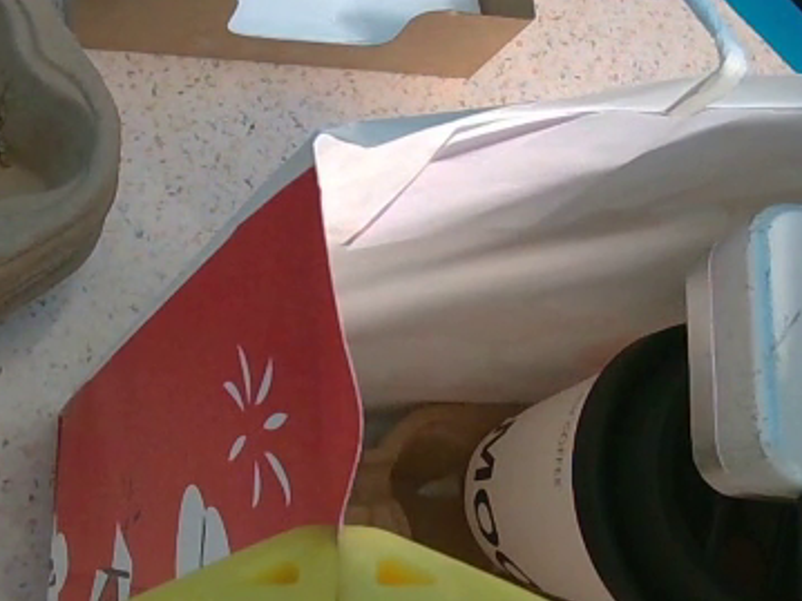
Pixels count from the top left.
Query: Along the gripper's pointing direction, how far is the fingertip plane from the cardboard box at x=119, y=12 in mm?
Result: 287 mm from the fingertips.
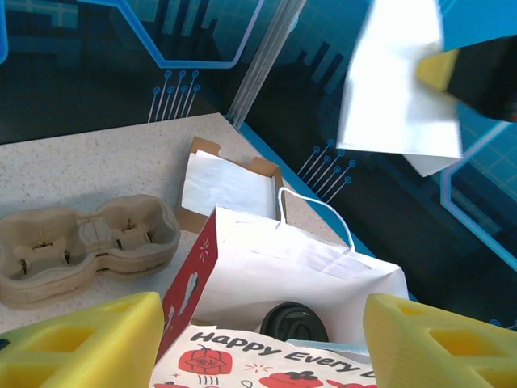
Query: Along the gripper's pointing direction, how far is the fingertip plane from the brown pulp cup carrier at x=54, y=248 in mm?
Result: 250 mm from the fingertips.
